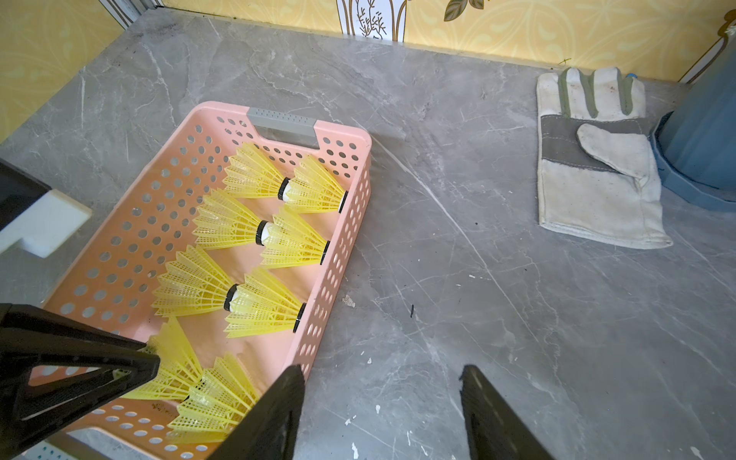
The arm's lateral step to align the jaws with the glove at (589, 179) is 256 mm right.
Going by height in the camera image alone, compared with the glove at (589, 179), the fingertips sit lower.
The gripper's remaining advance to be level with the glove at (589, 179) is 247 mm.
